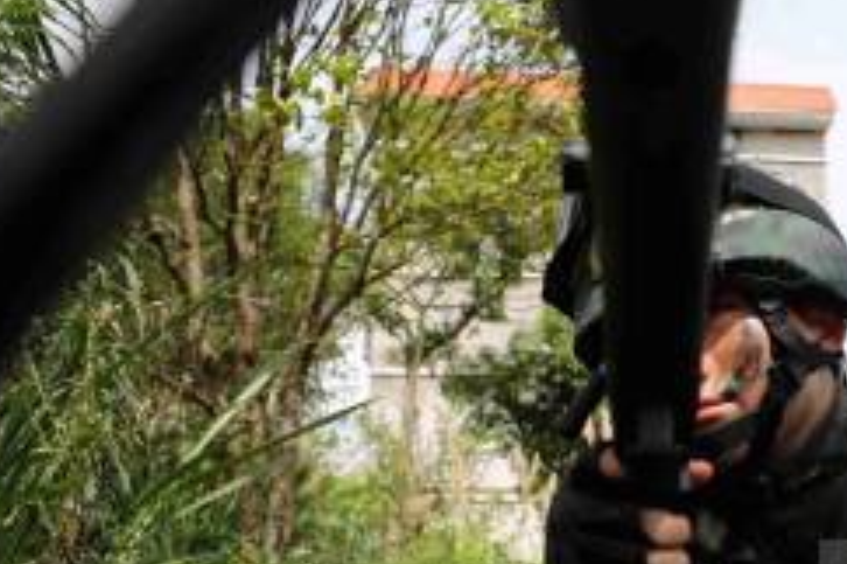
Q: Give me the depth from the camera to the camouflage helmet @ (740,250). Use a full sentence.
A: From the lens, the camouflage helmet @ (740,250) is about 1.263 meters away.
